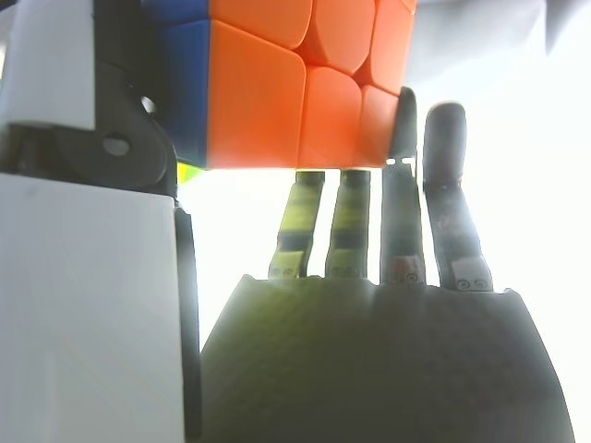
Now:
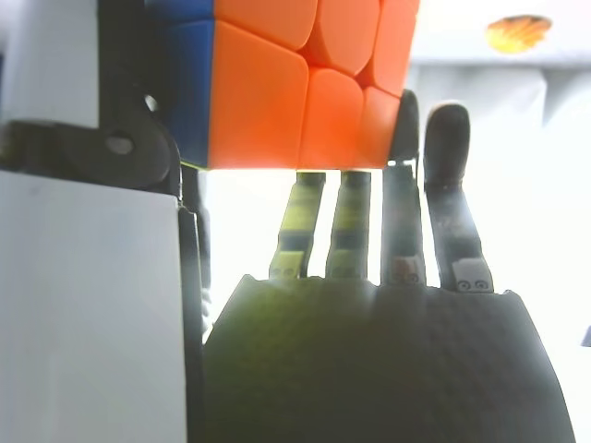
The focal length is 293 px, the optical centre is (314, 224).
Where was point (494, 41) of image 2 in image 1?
out of view
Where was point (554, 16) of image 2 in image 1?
out of view
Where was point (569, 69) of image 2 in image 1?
out of view
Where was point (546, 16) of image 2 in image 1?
out of view
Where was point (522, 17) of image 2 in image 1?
out of view
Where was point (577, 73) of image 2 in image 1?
out of view
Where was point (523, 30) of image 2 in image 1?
out of view
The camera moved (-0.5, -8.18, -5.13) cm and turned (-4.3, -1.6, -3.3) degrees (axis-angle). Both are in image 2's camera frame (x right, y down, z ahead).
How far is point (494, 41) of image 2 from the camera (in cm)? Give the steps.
Match in image 1: out of view, so can't triangulate
Depth ≈ 23.0 cm
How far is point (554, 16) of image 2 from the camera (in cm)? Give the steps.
Match in image 1: out of view, so can't triangulate
Depth ≈ 19.8 cm
